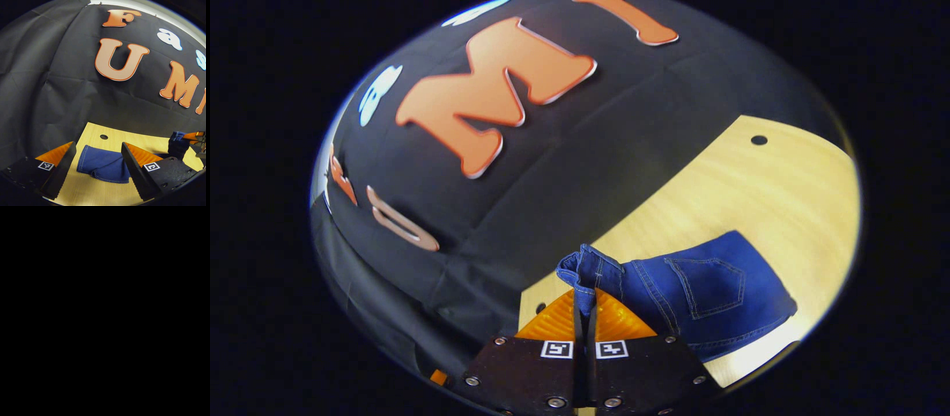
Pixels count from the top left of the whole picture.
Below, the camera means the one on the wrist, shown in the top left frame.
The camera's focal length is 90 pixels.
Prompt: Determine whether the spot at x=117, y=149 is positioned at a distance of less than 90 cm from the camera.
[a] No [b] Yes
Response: [b] Yes

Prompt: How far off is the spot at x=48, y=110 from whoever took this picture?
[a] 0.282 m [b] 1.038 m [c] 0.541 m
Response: [c] 0.541 m

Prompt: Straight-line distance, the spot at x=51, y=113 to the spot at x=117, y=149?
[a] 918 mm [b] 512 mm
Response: [b] 512 mm

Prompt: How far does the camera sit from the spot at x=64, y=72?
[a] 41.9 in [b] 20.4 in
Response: [b] 20.4 in

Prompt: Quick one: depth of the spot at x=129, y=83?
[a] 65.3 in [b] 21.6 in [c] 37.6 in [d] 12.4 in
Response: [b] 21.6 in

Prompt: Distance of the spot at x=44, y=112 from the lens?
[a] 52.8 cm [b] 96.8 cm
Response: [a] 52.8 cm

